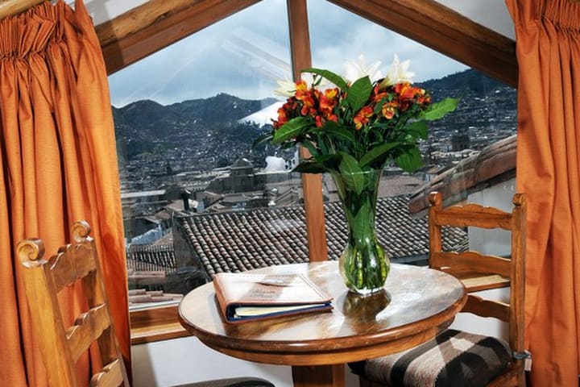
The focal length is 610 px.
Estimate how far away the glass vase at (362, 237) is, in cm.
181.8
